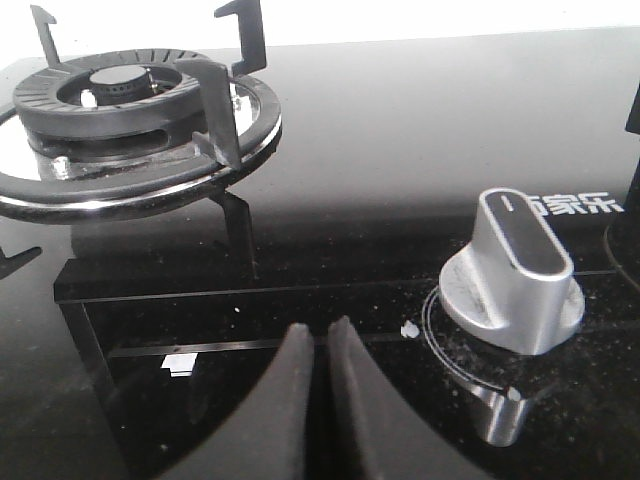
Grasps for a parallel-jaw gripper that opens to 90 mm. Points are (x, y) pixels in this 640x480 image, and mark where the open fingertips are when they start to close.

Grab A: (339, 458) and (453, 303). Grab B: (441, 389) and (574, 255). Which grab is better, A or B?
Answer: B

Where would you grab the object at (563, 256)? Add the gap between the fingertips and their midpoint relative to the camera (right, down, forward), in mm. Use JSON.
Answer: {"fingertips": [[405, 282], [622, 333]], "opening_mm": 65, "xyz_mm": [59, 28, 158]}

